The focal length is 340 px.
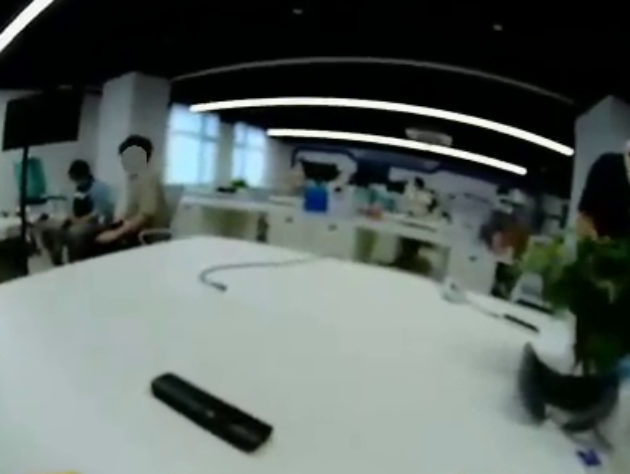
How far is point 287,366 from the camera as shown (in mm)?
425

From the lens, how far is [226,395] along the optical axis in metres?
0.338

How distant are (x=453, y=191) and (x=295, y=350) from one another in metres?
5.863

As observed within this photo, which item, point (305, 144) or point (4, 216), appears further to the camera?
point (305, 144)

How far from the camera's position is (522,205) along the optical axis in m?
4.780

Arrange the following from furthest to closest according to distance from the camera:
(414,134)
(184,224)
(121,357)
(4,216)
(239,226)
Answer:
(414,134) > (239,226) > (184,224) > (4,216) > (121,357)

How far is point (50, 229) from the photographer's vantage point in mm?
1837

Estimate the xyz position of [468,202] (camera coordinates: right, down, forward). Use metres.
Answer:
(2.644, -0.711, 5.510)

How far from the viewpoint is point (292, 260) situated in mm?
1071

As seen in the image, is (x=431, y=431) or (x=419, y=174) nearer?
(x=431, y=431)

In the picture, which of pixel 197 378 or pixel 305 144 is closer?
pixel 197 378

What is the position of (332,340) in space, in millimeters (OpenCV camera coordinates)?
(30, 165, 528)

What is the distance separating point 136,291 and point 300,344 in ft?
1.241

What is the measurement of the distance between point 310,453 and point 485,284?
8.576 feet

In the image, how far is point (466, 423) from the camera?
0.343 m

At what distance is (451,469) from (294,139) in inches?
253.52

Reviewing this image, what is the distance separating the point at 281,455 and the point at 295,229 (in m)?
2.678

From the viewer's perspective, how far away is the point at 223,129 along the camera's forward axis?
585.9 centimetres

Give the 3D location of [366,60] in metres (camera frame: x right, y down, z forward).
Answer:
(0.644, -2.038, 3.510)

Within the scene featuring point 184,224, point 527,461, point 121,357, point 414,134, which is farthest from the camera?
point 414,134

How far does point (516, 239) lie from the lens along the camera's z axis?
98.31 inches

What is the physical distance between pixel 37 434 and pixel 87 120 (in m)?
4.655

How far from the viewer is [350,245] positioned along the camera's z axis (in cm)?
278.8
